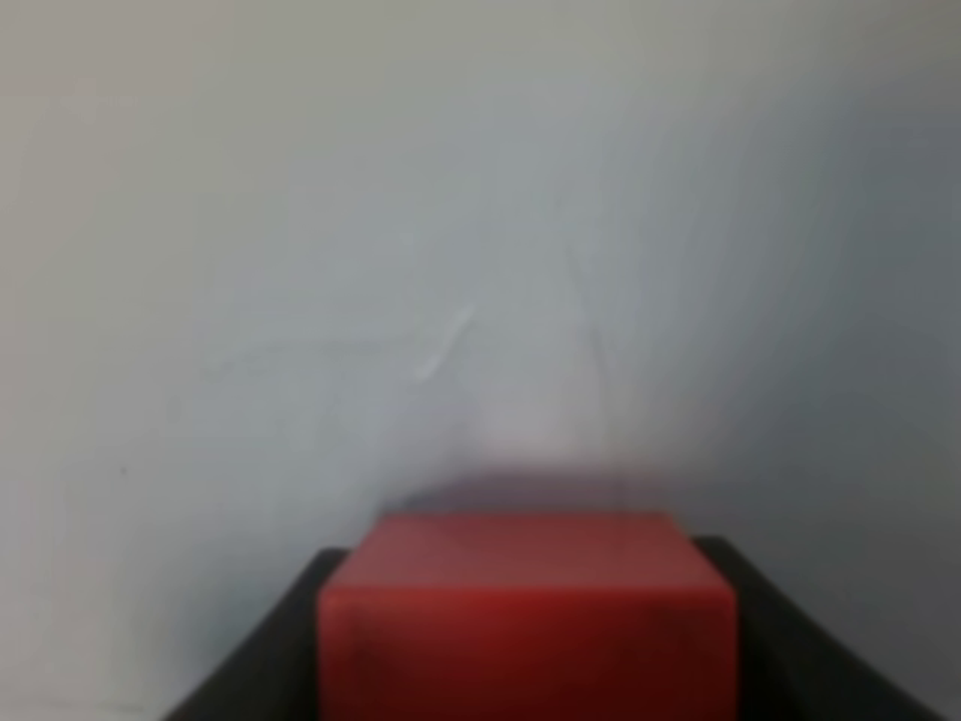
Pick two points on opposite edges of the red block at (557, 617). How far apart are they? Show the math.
True size: about 4.7 cm
Endpoints: (319, 617), (735, 617)
Size in pixels = 735 - 319 = 416 px
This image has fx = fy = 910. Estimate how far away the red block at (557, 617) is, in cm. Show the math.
Depth = focal length * true size / size in pixels = 910 * 4.7 / 416 = 10.3 cm
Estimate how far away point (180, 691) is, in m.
0.101
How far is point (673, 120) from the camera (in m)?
0.127
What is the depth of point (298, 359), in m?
0.138
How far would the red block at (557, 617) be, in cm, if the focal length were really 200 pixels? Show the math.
Depth = focal length * true size / size in pixels = 200 * 4.7 / 416 = 2.3 cm
